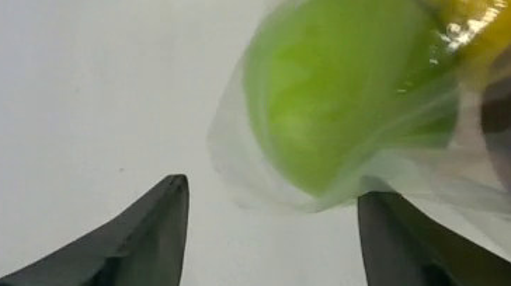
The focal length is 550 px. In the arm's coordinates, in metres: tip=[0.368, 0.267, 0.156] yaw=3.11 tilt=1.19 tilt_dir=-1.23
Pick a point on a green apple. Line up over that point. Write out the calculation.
Green apple: at (348, 66)
Spot straight below the gripper: (484, 197)
Gap right in the picture ~ 0.007 m (measured in the arm's xy plane; from this camera angle, the point appears left of the landing spot)
Gap up in the picture ~ 0.038 m
Picture right, in the arm's axes = (cos(yaw), sin(yaw)) = (cos(3.11), sin(3.11)) = (-1.000, 0.032)
Picture up, in the arm's axes = (-sin(yaw), cos(yaw)) = (-0.032, -1.000)
Move = gap right * picture right + gap up * picture up = 0.007 * (-1.000, 0.032) + 0.038 * (-0.032, -1.000) = (-0.008, -0.038) m
New position = tip + move = (0.368, 0.267) + (-0.008, -0.038) = (0.360, 0.229) m
Length of the move = sqrt((-0.008)**2 + (-0.038)**2) = 0.039 m
Lined up before moving (within 0.02 m)? 0.039 >= 0.02, so no
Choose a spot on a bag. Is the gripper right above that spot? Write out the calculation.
Bag: at (499, 55)
Spot straight below the gripper: (484, 197)
Gap right in the picture ~ 0.048 m
Gap up in the picture ~ 0.038 m
Picture right, in the arm's axes = (cos(yaw), sin(yaw)) = (cos(3.11), sin(3.11)) = (-1.000, 0.032)
Picture up, in the arm's axes = (-sin(yaw), cos(yaw)) = (-0.032, -1.000)
Move = gap right * picture right + gap up * picture up = 0.048 * (-1.000, 0.032) + 0.038 * (-0.032, -1.000) = (-0.049, -0.036) m
New position = tip + move = (0.368, 0.267) + (-0.049, -0.036) = (0.319, 0.231) m
Length of the move = sqrt((-0.049)**2 + (-0.036)**2) = 0.061 m
Lined up (within 0.02 m)? 0.061 >= 0.02, so no
